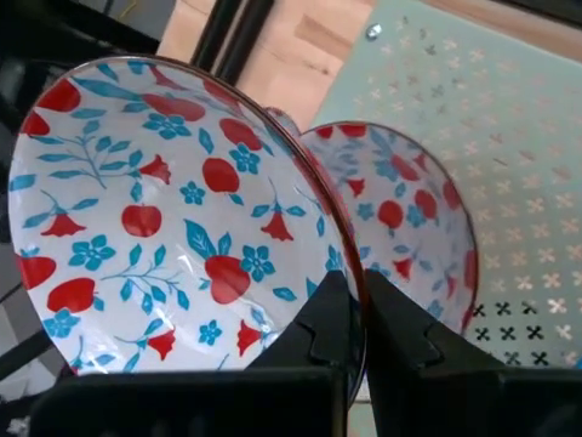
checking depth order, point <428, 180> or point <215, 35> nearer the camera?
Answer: point <428, 180>
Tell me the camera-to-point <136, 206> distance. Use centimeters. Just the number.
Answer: 15.5
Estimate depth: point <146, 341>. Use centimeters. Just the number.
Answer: 15.3
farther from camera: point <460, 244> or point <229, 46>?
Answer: point <229, 46>
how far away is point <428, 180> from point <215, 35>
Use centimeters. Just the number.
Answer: 45.0
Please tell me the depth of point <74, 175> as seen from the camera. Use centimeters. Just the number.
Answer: 14.9
